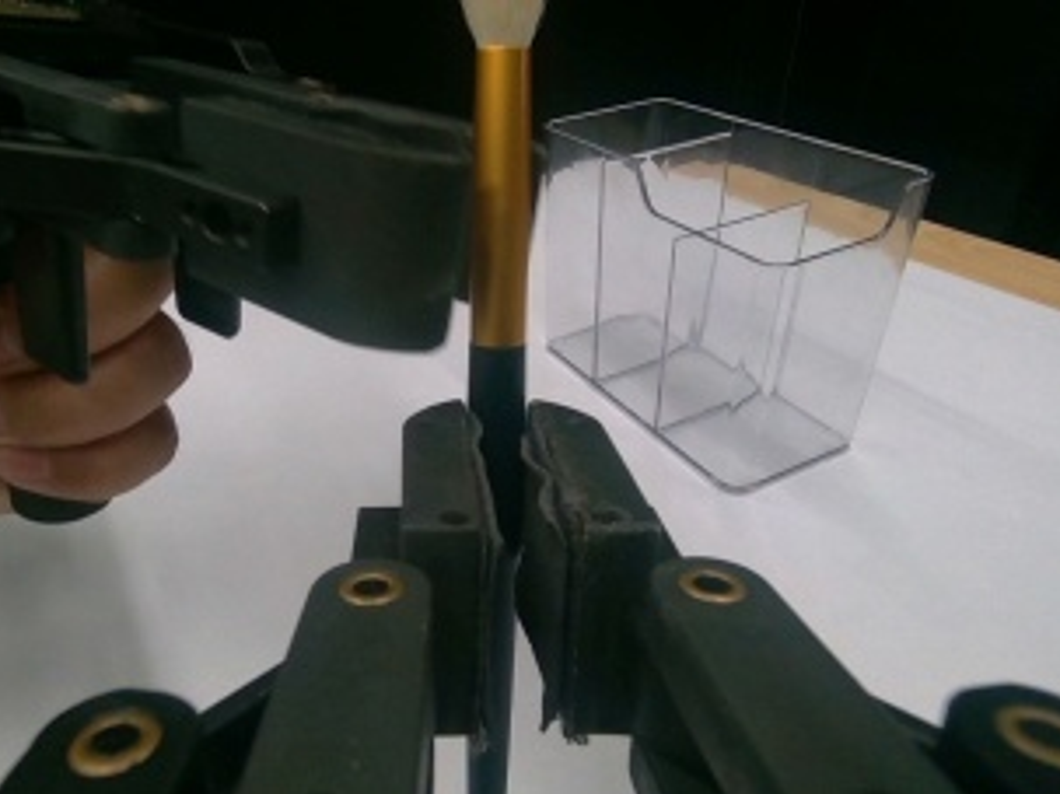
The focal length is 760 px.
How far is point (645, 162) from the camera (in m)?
0.281
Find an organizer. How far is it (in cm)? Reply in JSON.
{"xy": [697, 313], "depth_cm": 24.9}
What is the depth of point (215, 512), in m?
0.277
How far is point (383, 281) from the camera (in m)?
0.088
